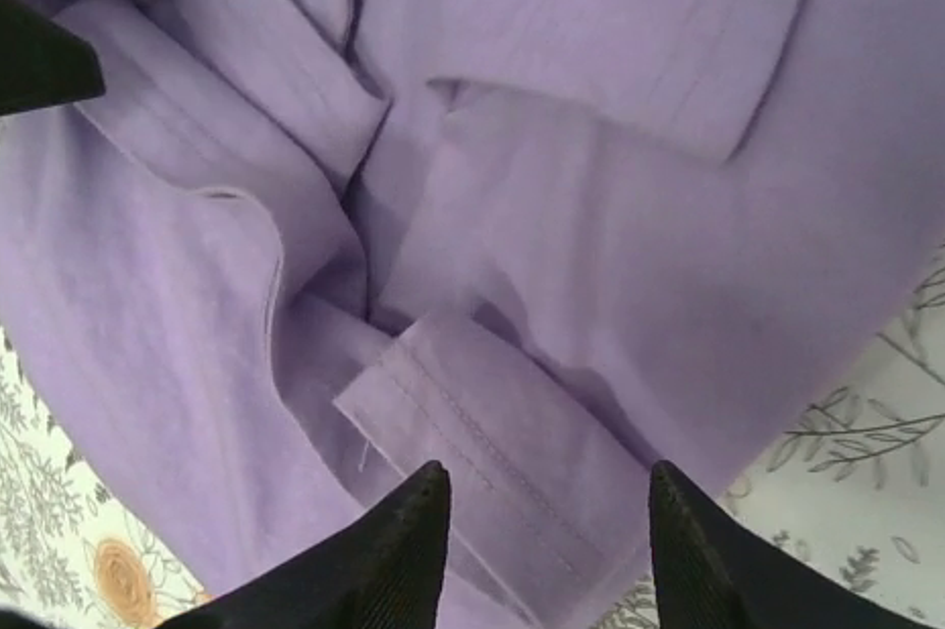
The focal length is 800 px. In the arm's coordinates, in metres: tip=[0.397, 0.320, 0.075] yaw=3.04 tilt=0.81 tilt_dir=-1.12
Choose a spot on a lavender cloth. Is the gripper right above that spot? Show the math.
Lavender cloth: at (669, 127)
Going straight down, the gripper lands at: (657, 413)
Error right in the picture ≈ 0.009 m
Error up in the picture ≈ 0.065 m
Picture right, in the arm's axes = (cos(yaw), sin(yaw)) = (cos(3.04), sin(3.04)) = (-0.995, 0.101)
Picture up, in the arm's axes = (-sin(yaw), cos(yaw)) = (-0.101, -0.995)
Move = error right × picture right + error up × picture up = 0.009 × (-0.995, 0.101) + 0.065 × (-0.101, -0.995) = (-0.016, -0.064) m
New position = tip + move = (0.397, 0.320) + (-0.016, -0.064) = (0.381, 0.256) m
Distance to move = √((-0.016)² + (-0.064)²) = 0.066 m
Lined up (within 0.02 m)? 0.066 ≥ 0.02, so no
